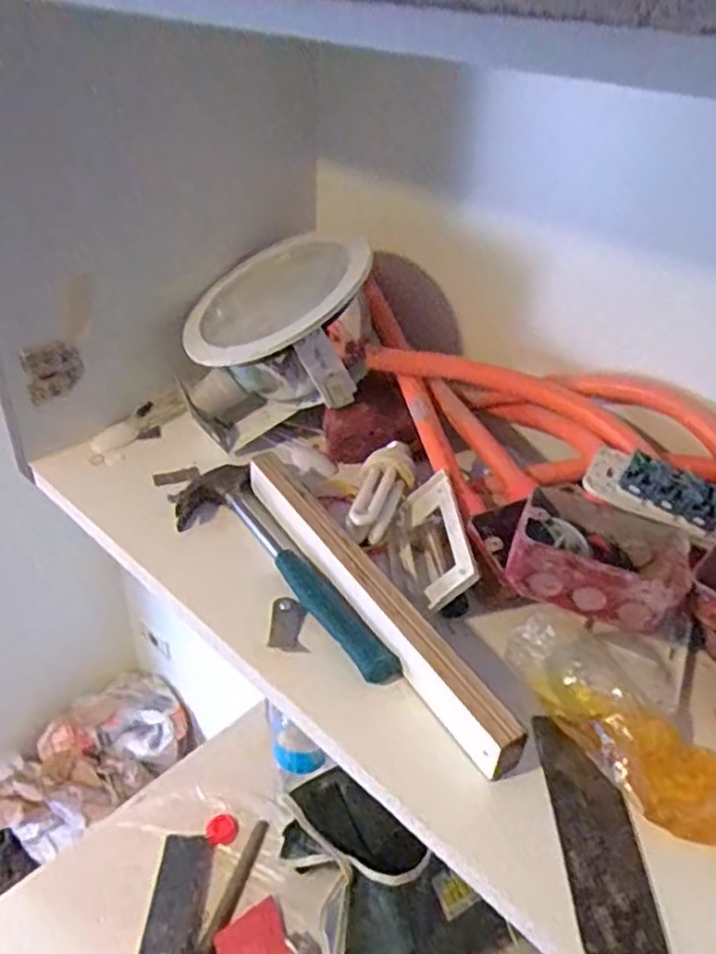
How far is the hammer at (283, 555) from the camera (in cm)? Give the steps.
Edges: (205, 472), (371, 684)
Real size across the line of sight ≈ 20.0 cm
Size in the image = √((371 − 205)² + (684 − 472)²) = 269 px
Focal length ≈ 700 px
Depth = focal length × real size ÷ size in the image = 700 × 20.0 ÷ 269 = 52.0 cm
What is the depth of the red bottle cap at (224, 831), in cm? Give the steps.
Edges: (205, 829), (239, 829)
Real size across the line of sight ≈ 4.8 cm
Size in the image = 239 − 205 = 34 px
Depth = focal length × real size ÷ size in the image = 700 × 4.8 ÷ 34 = 98.8 cm
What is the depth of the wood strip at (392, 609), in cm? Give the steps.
Edges: (253, 460), (516, 765)
Real size across the line of sight ≈ 28.3 cm
Size in the image = √((516 − 253)² + (765 − 460)²) = 403 px
Depth = focal length × real size ÷ size in the image = 700 × 28.3 ÷ 403 = 49.2 cm
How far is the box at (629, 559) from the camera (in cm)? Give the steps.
Edges: (514, 532), (691, 590)
Real size across the line of sight ≈ 12.2 cm
Size in the image = √((691 − 514)² + (590 − 532)²) = 186 px
Depth = focal length × real size ÷ size in the image = 700 × 12.2 ÷ 186 = 45.9 cm
